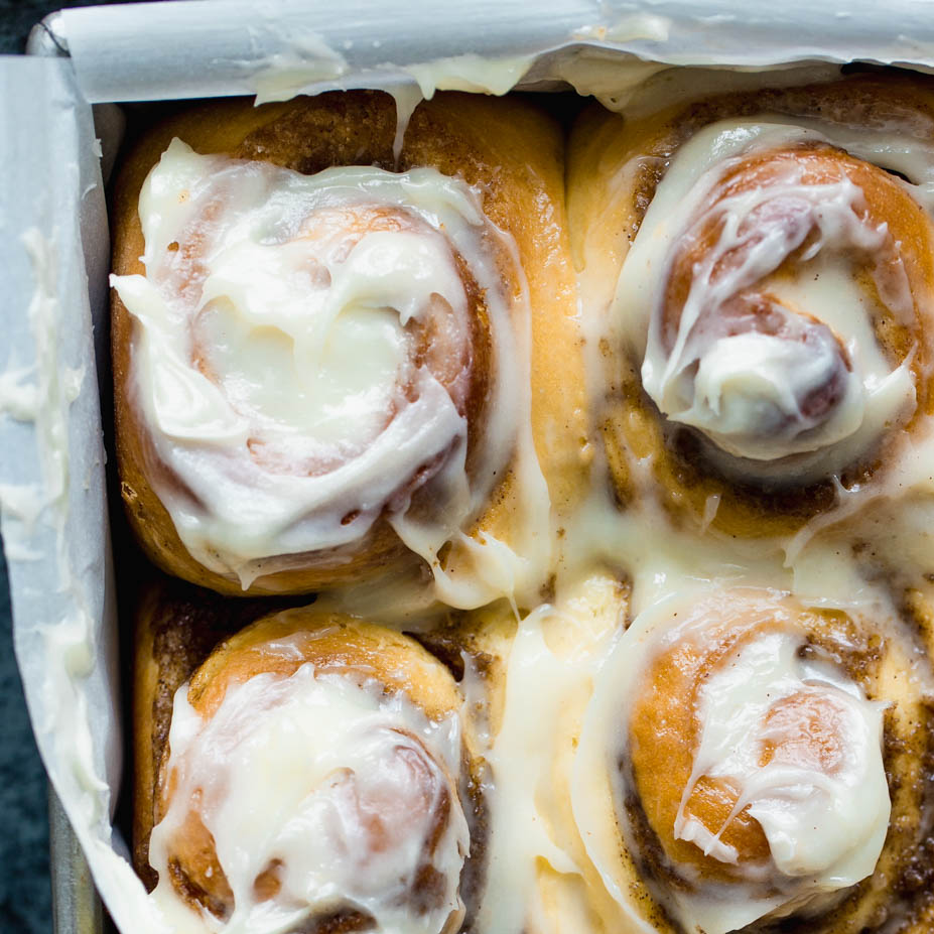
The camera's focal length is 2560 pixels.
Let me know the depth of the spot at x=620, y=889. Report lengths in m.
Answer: 0.423
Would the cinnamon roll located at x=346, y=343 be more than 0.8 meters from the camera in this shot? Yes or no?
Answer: no
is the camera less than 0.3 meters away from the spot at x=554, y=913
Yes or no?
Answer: no
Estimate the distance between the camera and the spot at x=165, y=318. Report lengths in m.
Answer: 0.402
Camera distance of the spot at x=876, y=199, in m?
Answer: 0.403
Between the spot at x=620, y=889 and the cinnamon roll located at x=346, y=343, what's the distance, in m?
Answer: 0.099
